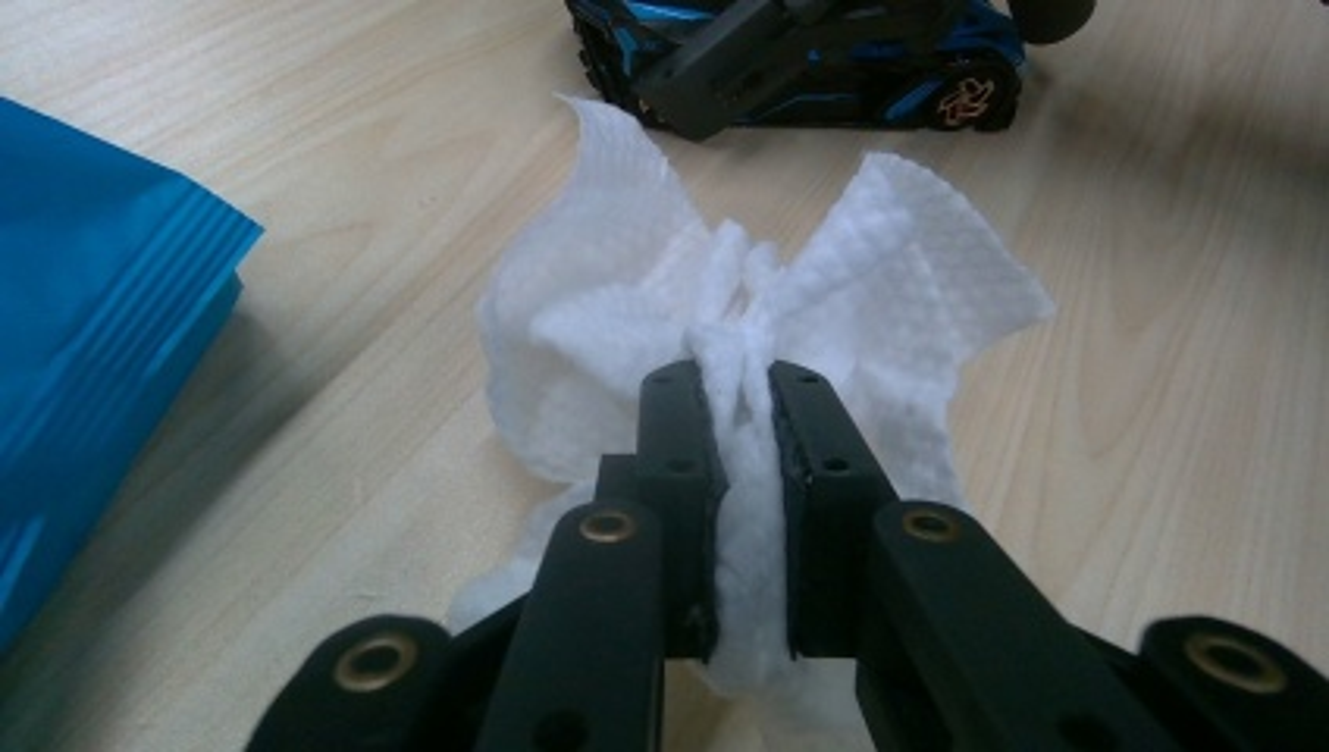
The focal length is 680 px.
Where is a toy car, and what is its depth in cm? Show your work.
Location: (876, 73)
Edge pixels: (587, 68), (1020, 68)
Apparent size = 1020 − 587 = 433 px
True size ≈ 12.3 cm
Depth = focal length × true size / apparent size = 680 × 12.3 / 433 = 19.3 cm
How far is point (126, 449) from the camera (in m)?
0.109
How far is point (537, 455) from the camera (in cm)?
11.8
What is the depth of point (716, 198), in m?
0.180
